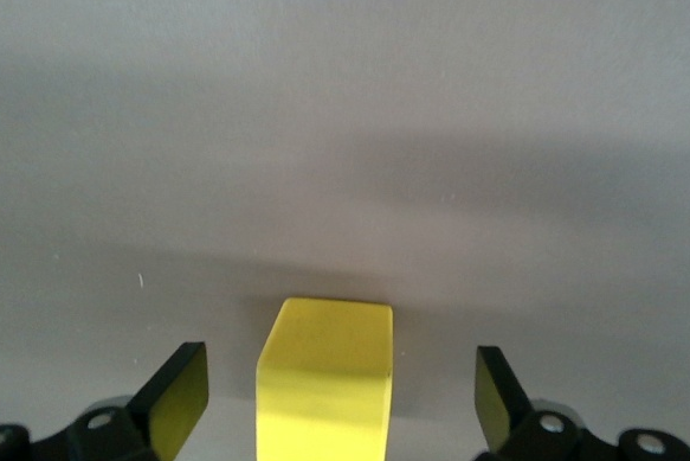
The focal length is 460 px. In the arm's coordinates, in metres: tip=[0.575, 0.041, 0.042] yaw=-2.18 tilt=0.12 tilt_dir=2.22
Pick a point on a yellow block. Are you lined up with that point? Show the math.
Yellow block: at (327, 385)
Where the gripper would land: (348, 338)
Offset right in the image ≈ -0.006 m
Offset up in the image ≈ -0.008 m
Image right, in the arm's axes = (cos(yaw), sin(yaw)) = (cos(-2.18), sin(-2.18)) = (-0.572, -0.820)
Image up, in the arm's axes = (-sin(yaw), cos(yaw)) = (0.820, -0.572)
Move = offset right × image right + offset up × image up = -0.006 × (-0.572, -0.820) + (-0.008) × (0.820, -0.572) = (-0.003, 0.009) m
New position = tip + move = (0.575, 0.041) + (-0.003, 0.009) = (0.572, 0.050) m
Distance to move = √((-0.003)² + 0.009²) = 0.009 m
Lined up (within 0.02 m)? 0.009 < 0.02, so yes
